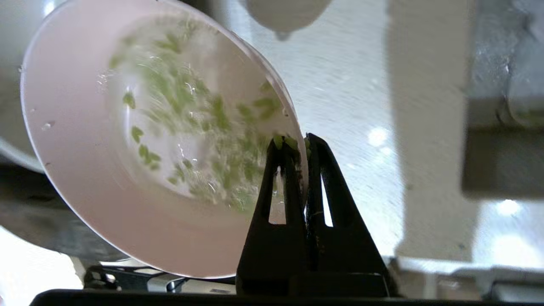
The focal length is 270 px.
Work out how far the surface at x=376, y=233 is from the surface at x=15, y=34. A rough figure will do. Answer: They're about 20 inches apart.
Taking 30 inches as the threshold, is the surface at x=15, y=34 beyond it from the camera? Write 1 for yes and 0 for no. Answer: 0
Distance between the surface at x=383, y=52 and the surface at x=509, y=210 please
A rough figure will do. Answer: Best guess: 9 inches.
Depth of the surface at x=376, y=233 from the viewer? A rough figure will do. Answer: The camera is 15 inches from the surface at x=376, y=233.
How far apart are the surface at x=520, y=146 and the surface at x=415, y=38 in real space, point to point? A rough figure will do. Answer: Roughly 6 inches.
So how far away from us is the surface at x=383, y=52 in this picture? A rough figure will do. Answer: Depth: 11 inches.
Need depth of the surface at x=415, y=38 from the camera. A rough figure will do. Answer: Close to 11 inches.
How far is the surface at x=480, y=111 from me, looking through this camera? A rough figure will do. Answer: Close to 11 inches.
